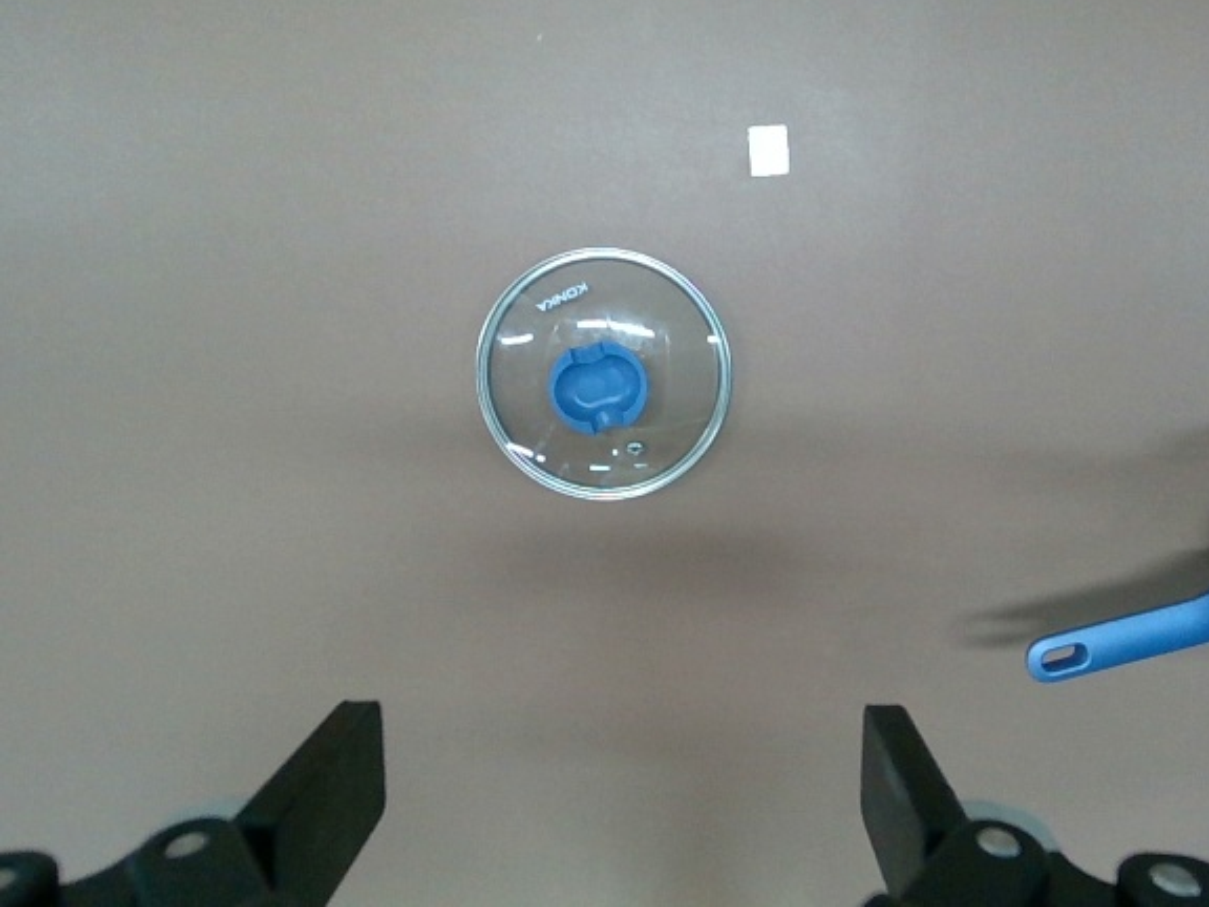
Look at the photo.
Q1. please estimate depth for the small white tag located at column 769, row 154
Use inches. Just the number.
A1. 20.8

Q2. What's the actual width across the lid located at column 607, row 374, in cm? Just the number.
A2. 17.0

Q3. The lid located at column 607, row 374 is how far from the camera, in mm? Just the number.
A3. 503

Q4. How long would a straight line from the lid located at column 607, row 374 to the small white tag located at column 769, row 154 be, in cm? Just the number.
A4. 17.9

